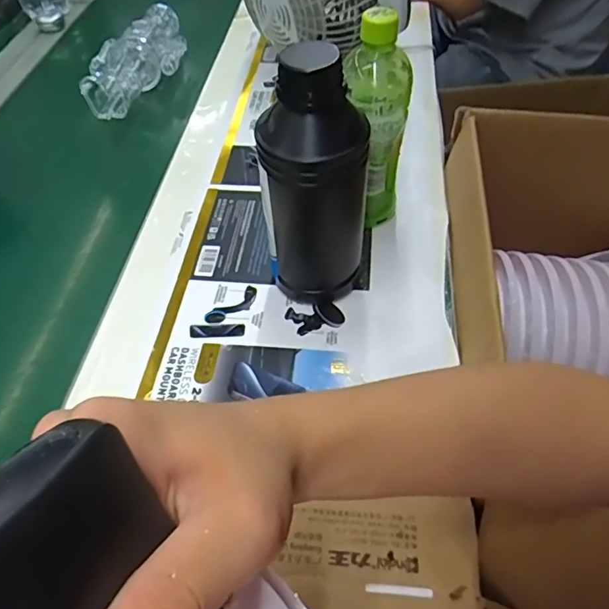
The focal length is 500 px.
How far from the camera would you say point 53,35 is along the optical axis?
2.908 ft

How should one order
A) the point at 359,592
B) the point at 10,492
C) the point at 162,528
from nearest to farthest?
1. the point at 10,492
2. the point at 162,528
3. the point at 359,592

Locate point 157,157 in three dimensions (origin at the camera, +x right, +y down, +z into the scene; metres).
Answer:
(-0.229, -0.229, 0.784)

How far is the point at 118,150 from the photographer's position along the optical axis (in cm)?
76.1

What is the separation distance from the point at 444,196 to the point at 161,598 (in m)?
0.531

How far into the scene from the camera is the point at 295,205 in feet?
1.330

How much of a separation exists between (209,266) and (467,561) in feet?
1.168

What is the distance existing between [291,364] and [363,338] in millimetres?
72

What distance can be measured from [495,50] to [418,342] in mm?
833

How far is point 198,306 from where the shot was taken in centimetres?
49.3

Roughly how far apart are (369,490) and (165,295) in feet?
1.089

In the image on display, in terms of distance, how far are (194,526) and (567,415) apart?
0.742 ft

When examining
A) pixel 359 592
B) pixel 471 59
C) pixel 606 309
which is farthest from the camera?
pixel 471 59

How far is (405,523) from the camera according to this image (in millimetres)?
359

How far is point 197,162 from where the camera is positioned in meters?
0.633

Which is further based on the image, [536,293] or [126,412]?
[536,293]

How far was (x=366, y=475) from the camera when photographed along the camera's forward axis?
234 millimetres

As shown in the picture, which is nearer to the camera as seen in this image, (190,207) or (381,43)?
(381,43)

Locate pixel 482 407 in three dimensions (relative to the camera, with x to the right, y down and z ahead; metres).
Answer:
(0.098, 0.056, 0.275)

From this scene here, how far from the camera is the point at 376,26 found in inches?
16.04

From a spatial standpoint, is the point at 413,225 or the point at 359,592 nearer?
the point at 359,592

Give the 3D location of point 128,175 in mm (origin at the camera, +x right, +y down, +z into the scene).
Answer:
(-273, -200, 779)

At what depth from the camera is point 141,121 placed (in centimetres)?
76.1
